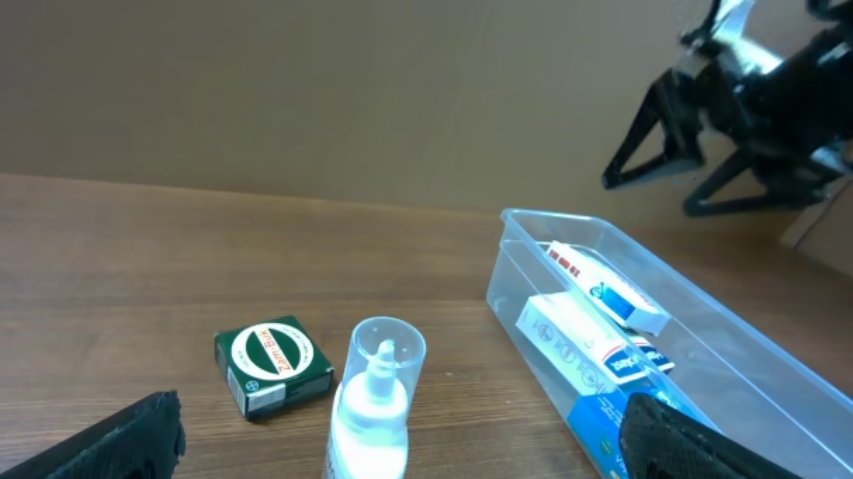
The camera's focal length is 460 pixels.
- Sideways move to line up with the bottle, please.
- Approximately 1.3 centimetres to the left.
- Sideways move to line up with the container @ 755,394, please.
- Approximately 24.8 centimetres to the right.
- Sideways move to line up with the green box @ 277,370, please.
- Approximately 8.4 centimetres to the left.
- how far away is the container @ 755,394 from the camera in this shot
- Close to 31.7 centimetres.
- Give the up/down error between the gripper's forward axis and the bottle, measured in the wrist camera view.
- Around 7.7 centimetres down, I think.
